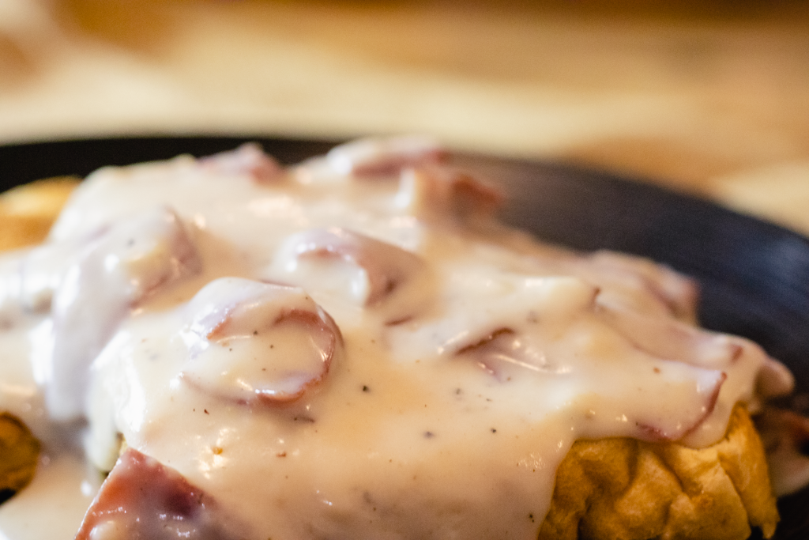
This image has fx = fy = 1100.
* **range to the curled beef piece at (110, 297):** 0.204 m.
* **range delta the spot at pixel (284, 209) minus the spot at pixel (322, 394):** 0.048 m.
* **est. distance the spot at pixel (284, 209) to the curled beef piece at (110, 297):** 0.046 m.
